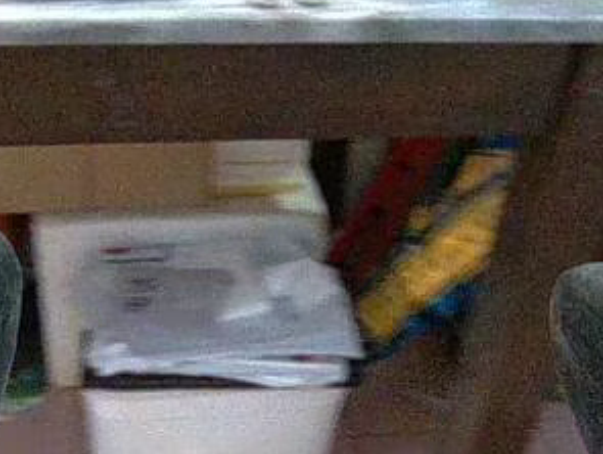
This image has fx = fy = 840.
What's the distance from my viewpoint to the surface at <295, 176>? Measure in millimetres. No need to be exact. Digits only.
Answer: 1198
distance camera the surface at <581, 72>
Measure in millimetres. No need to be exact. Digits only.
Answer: 581
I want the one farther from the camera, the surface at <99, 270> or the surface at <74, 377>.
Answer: surface at <74, 377>
